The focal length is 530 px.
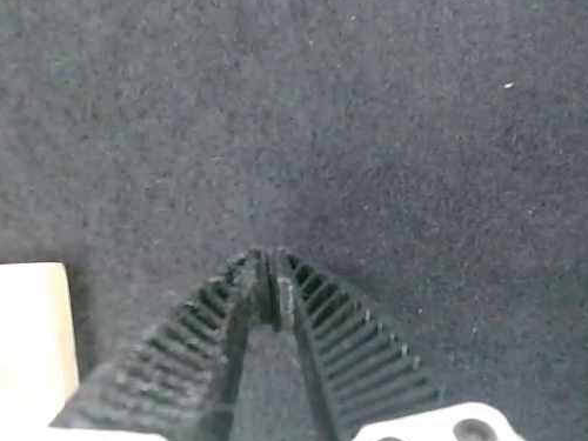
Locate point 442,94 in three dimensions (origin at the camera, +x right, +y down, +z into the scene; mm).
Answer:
(37, -32, 132)

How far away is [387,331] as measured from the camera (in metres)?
0.098

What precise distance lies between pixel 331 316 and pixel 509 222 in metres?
0.059

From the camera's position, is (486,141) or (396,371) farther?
(486,141)

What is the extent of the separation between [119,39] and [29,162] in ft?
0.129

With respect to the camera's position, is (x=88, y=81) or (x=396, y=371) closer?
(x=396, y=371)

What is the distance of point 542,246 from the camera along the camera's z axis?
0.445ft

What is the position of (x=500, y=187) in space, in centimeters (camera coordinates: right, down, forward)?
(5.3, -0.8, 13.4)

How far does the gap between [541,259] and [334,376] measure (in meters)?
0.074

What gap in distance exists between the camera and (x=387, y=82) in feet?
0.434

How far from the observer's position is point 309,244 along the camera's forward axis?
5.45 inches

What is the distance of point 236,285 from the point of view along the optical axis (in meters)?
0.114

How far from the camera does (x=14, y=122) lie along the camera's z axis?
138 millimetres

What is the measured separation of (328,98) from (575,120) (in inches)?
2.45

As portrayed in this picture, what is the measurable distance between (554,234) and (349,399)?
0.261ft

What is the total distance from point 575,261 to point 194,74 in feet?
0.355

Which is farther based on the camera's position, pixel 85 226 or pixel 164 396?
pixel 85 226

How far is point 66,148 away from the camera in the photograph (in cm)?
13.8

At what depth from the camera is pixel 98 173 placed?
0.139 metres

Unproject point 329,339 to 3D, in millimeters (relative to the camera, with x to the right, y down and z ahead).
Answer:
(7, 22, 99)

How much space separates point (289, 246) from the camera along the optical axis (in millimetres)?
139
